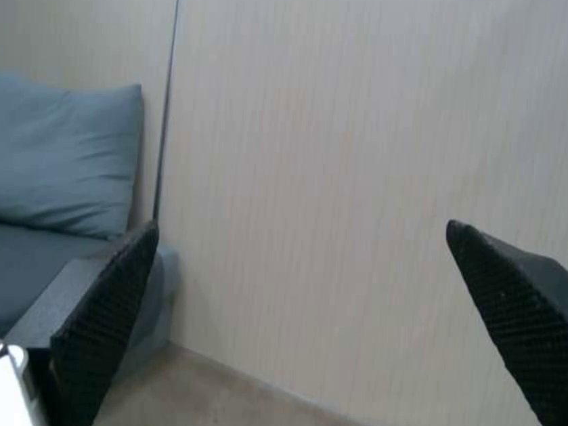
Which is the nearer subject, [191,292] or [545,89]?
[545,89]

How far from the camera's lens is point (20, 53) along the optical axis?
4.347ft

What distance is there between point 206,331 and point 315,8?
0.87 metres

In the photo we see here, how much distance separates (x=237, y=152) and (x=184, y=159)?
202 mm

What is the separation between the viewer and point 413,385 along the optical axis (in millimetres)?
982

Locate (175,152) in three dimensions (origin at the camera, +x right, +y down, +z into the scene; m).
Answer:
(-0.383, -0.159, 1.154)

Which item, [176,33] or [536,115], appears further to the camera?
[176,33]

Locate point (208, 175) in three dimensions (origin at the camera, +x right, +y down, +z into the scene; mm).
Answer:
(-256, -94, 1122)

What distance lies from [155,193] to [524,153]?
1130mm

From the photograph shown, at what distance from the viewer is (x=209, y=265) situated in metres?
1.15

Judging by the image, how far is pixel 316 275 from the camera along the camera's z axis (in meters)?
1.04

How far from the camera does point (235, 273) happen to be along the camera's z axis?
3.677 ft

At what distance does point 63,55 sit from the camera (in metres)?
1.26

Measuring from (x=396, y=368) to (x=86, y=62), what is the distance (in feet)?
4.43

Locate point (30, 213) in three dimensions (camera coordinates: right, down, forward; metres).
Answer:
(-0.742, 0.000, 0.945)

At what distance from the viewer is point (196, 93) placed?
1.11 meters

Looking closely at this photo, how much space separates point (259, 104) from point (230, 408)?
2.312 feet

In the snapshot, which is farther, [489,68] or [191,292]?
[191,292]

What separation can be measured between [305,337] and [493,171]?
0.64 m

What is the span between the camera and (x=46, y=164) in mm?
1002

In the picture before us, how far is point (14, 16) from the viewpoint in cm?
131.9
